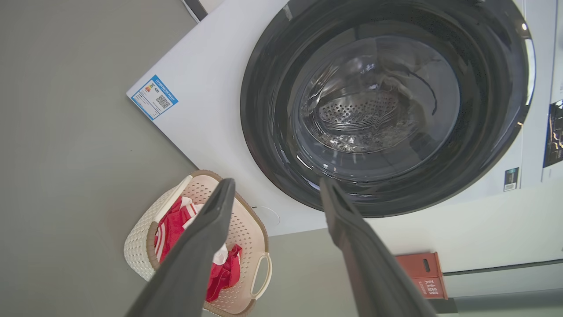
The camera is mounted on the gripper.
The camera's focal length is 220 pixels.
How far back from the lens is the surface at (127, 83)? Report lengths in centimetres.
55.6 cm
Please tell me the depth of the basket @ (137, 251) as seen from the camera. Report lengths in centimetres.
37.1 cm
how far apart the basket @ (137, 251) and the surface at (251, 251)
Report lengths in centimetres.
29.1 cm
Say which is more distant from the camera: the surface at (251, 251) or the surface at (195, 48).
the surface at (251, 251)
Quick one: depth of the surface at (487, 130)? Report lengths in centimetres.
37.2 cm
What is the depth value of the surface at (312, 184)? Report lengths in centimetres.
53.2 cm
